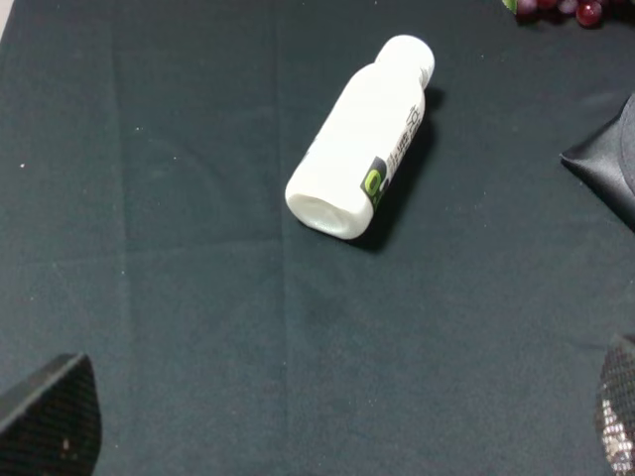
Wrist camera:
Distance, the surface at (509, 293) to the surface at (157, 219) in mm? 237
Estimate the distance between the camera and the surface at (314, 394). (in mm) 352
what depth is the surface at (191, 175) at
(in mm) 430
